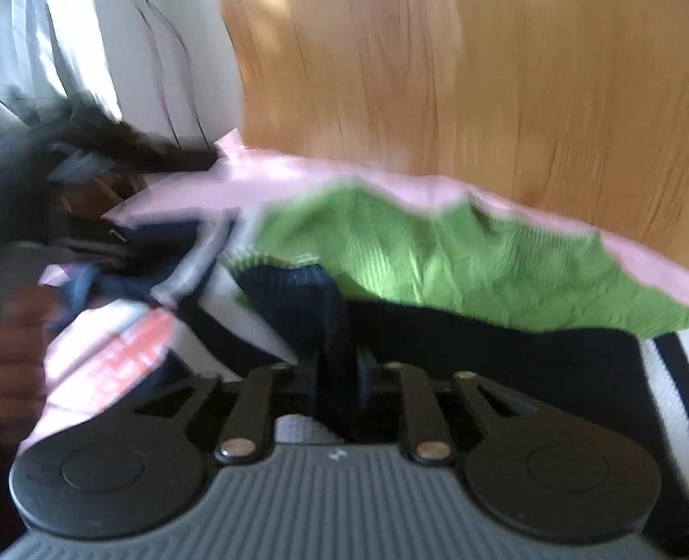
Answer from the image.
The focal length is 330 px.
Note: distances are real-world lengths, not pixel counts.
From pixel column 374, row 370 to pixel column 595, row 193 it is 323 mm.
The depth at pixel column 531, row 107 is 265 mm.
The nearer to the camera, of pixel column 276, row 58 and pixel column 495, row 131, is pixel column 495, row 131.
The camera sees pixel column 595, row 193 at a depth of 261 mm.
